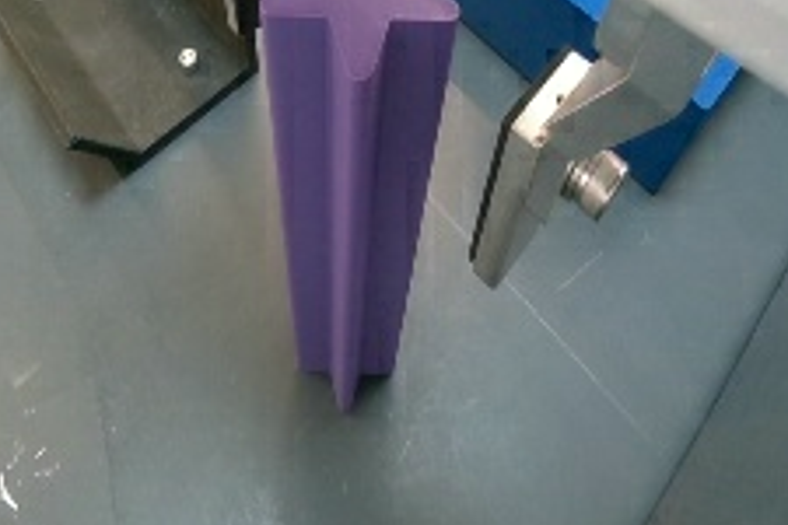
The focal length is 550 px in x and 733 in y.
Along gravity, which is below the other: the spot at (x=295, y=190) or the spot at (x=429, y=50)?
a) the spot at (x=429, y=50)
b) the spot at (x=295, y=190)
b
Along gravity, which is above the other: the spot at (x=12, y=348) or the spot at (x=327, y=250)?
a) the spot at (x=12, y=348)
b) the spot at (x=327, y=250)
b
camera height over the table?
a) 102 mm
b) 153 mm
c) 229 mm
c
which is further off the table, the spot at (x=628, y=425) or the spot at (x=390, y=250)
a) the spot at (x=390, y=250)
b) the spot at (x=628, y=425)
a
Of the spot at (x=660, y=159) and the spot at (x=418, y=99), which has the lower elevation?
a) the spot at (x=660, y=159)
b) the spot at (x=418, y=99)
a
